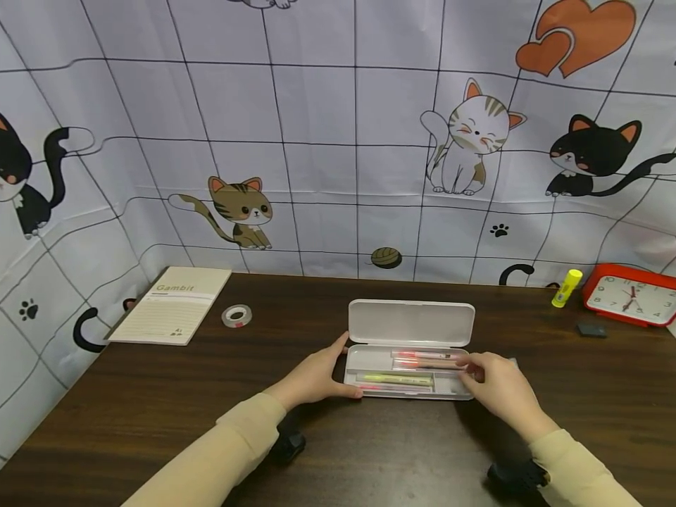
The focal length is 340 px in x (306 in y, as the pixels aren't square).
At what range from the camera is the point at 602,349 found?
53.6 cm

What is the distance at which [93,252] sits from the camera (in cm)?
60.9

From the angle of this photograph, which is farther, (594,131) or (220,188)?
(220,188)

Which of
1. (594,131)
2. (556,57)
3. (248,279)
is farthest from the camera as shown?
(248,279)

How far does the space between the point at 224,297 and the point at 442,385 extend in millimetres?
449

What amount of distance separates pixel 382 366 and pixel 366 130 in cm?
41.6

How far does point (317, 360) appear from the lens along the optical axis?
48.4cm

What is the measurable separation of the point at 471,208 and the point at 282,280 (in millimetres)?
417

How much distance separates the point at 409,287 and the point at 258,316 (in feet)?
1.021

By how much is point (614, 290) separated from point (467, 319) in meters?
0.310

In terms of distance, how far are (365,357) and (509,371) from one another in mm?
224

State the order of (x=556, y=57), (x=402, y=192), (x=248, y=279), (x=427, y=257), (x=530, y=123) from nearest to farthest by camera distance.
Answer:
(x=556, y=57) → (x=530, y=123) → (x=402, y=192) → (x=427, y=257) → (x=248, y=279)

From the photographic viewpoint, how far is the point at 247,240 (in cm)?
69.8

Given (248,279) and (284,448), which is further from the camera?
(248,279)

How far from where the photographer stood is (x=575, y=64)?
0.398 meters

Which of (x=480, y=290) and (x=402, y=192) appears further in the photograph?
(x=480, y=290)

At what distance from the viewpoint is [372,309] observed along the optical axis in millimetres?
537

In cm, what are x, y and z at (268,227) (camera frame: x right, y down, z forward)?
(-13.1, -5.5, 67.3)

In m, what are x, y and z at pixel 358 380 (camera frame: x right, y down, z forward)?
(0.033, 0.219, 0.527)

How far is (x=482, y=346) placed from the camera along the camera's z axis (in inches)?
21.73

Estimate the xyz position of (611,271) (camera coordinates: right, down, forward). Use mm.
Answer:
(494, 36, 561)

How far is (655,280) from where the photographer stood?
0.535 meters

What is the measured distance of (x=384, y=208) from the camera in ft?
2.037
